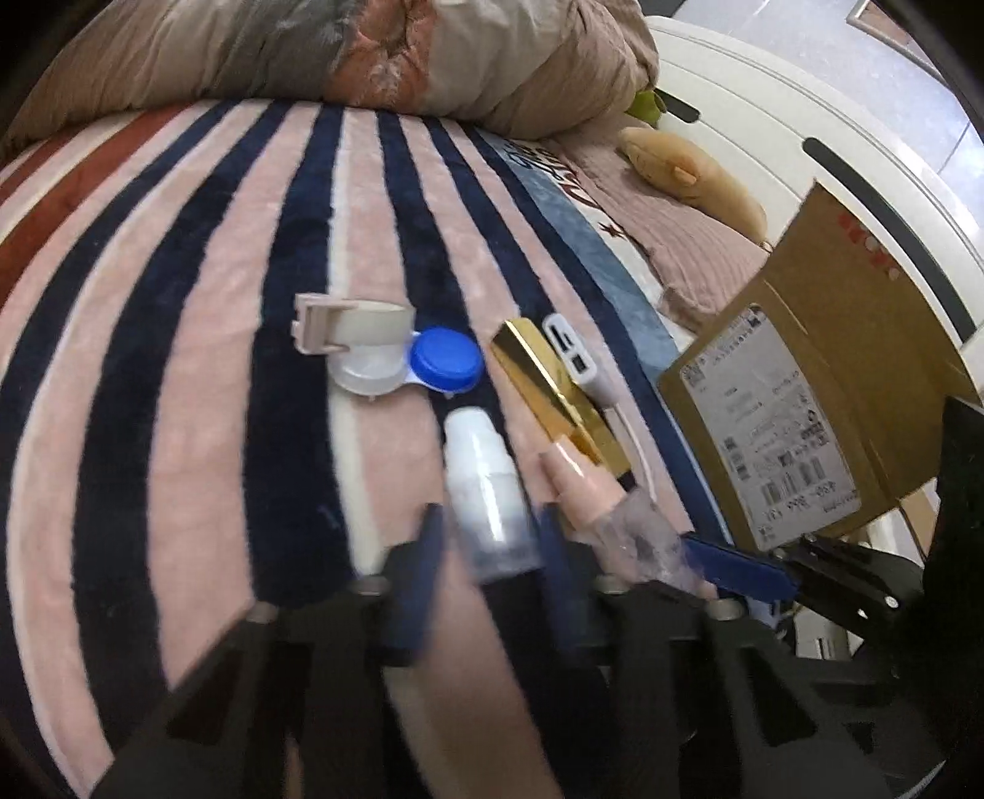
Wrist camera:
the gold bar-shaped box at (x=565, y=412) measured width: 2.3 cm
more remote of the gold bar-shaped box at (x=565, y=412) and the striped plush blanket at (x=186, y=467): The gold bar-shaped box
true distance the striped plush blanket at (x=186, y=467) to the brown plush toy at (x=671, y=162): 52.9 cm
